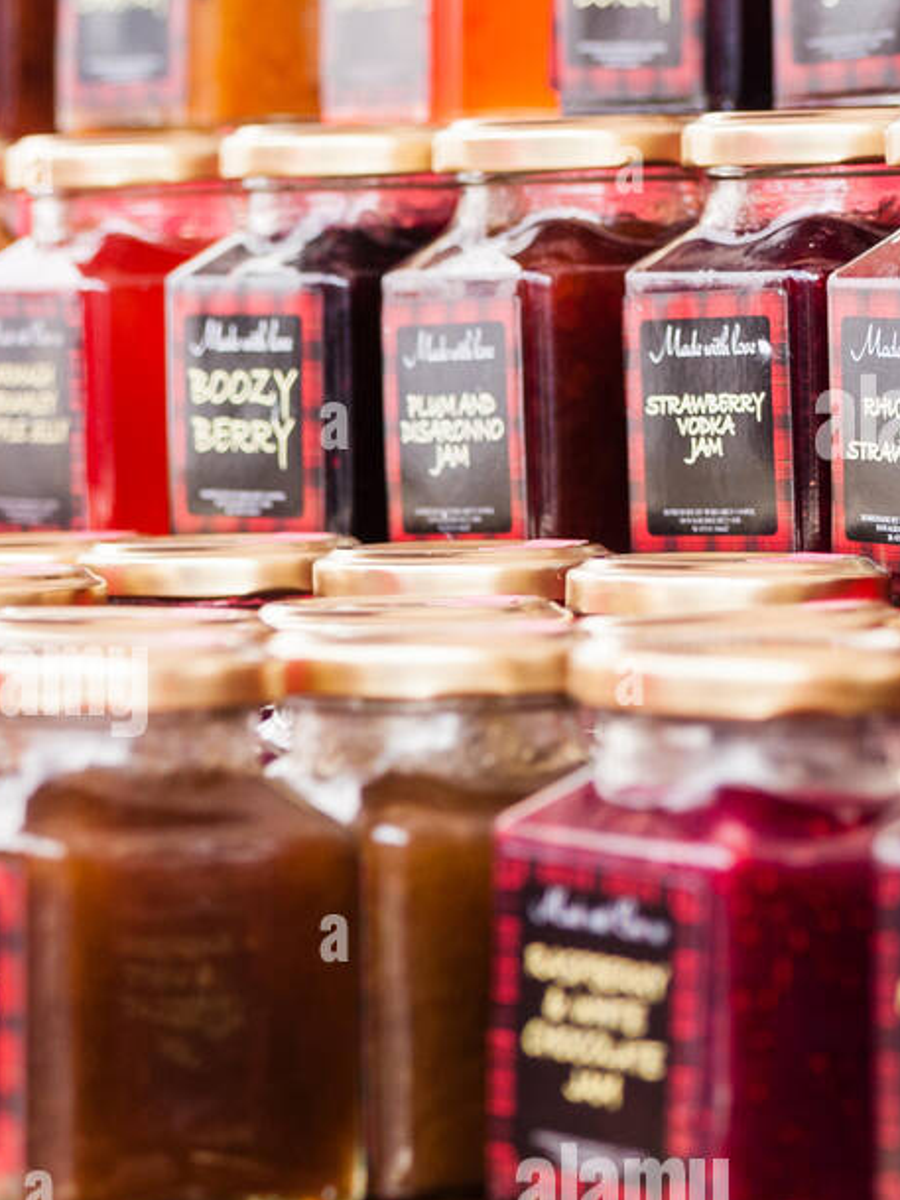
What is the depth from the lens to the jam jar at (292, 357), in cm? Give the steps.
Edge pixels: (336, 125), (250, 531)
Actual size parallel to the image plane ≈ 26.2 cm
Size in the image = √((336 − 250)² + (531 − 125)²) = 415 px
Focal length ≈ 3400 px
Distance = focal length × actual size ÷ size in the image = 3400 × 26.2 ÷ 415 = 214.7 cm
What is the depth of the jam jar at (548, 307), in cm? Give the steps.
Edge pixels: (542, 119), (542, 539)
Actual size parallel to the image plane ≈ 25.3 cm
Size in the image = 539 − 119 = 420 px
Distance = focal length × actual size ÷ size in the image = 3400 × 25.3 ÷ 420 = 204.8 cm
